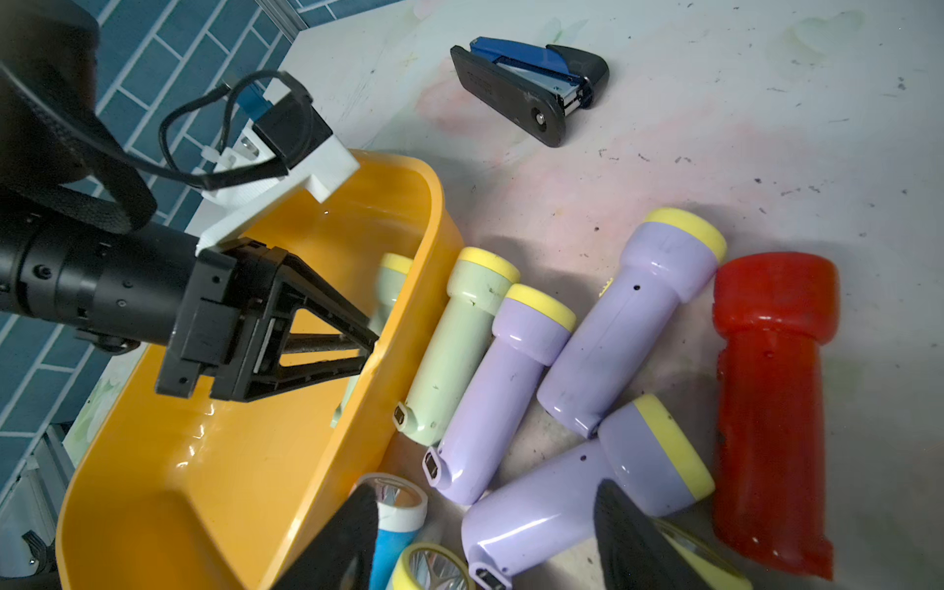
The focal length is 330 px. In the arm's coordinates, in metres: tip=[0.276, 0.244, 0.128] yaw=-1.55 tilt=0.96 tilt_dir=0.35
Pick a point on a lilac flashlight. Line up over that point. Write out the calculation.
Lilac flashlight: at (562, 500)
Spot straight below the gripper: (549, 484)
Gap right in the picture ≈ 0.006 m
Gap up in the picture ≈ -0.006 m
Picture right, in the arm's axes = (cos(yaw), sin(yaw)) = (cos(-1.55), sin(-1.55)) = (0.021, -1.000)
Picture up, in the arm's axes = (-sin(yaw), cos(yaw)) = (1.000, 0.021)
Move = gap right · picture right + gap up · picture up = 0.006 · (0.021, -1.000) + (-0.006) · (1.000, 0.021) = (-0.006, -0.006) m
New position = tip + move = (0.276, 0.244) + (-0.006, -0.006) = (0.270, 0.238) m
Length of the move = √((-0.006)² + (-0.006)²) = 0.008 m
Lined up before moving (within 0.02 m)? 0.008 < 0.02, so yes
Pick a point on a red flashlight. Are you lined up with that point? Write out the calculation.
Red flashlight: at (771, 408)
Spot straight below the gripper: (549, 484)
Gap right in the picture ≈ 0.098 m
Gap up in the picture ≈ 0.029 m
Picture right, in the arm's axes = (cos(yaw), sin(yaw)) = (cos(-1.55), sin(-1.55)) = (0.021, -1.000)
Picture up, in the arm's axes = (-sin(yaw), cos(yaw)) = (1.000, 0.021)
Move = gap right · picture right + gap up · picture up = 0.098 · (0.021, -1.000) + 0.029 · (1.000, 0.021) = (0.031, -0.097) m
New position = tip + move = (0.276, 0.244) + (0.031, -0.097) = (0.307, 0.147) m
Length of the move = √(0.031² + (-0.097)²) = 0.102 m
Lined up (within 0.02 m)? 0.102 ≥ 0.02, so no
